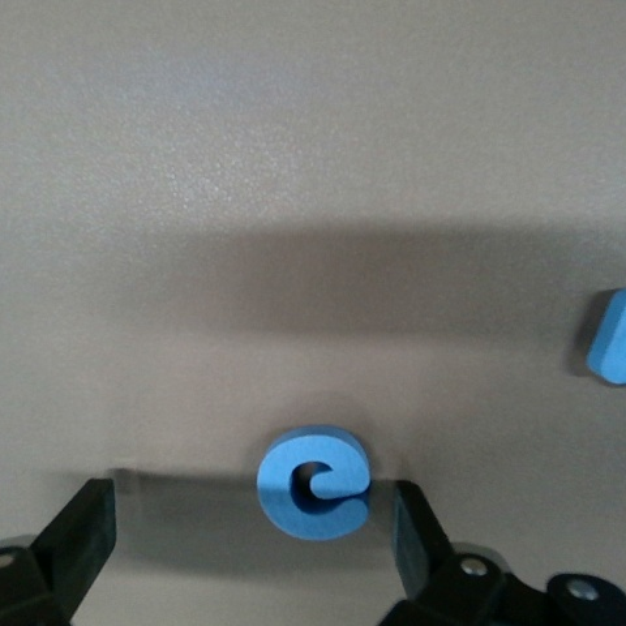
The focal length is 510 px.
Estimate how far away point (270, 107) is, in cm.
13.0
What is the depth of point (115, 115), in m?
0.134
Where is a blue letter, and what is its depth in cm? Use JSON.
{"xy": [331, 511], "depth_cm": 14.0}
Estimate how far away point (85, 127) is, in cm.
13.5
